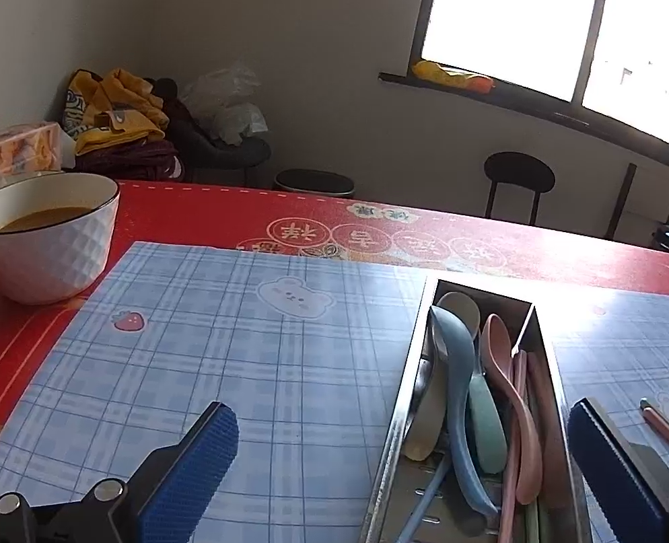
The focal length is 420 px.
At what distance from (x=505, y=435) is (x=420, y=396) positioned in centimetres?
5.6

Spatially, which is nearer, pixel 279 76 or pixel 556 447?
pixel 556 447

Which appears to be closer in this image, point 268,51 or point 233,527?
point 233,527

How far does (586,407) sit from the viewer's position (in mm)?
90

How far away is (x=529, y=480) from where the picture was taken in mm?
174

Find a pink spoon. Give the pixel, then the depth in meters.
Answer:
[505, 369], 0.248 meters

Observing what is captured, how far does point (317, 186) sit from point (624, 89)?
134.2 cm

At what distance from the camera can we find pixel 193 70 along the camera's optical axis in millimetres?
1121

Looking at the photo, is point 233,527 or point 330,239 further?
point 330,239

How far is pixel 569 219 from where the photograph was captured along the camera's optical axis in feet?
4.563

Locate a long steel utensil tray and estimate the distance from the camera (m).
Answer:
(579, 517), 0.130 m

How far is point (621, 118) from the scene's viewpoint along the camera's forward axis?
1.346 meters

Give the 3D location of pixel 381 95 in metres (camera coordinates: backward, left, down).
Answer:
(-1.190, -0.129, -0.542)

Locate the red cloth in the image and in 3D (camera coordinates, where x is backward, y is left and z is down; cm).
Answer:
[202,214], at (-48.2, 16.1, -6.8)

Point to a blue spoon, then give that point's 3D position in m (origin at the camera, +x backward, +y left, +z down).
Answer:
[458, 376], at (-0.228, -0.071, 0.061)

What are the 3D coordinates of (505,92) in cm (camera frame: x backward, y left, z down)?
(-118.8, -54.1, -59.7)

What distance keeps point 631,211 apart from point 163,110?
170.1 centimetres

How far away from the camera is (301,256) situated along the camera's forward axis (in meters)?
0.417

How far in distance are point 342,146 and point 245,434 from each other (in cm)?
114.7

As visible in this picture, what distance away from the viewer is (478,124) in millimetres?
1232

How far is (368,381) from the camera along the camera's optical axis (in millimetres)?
262
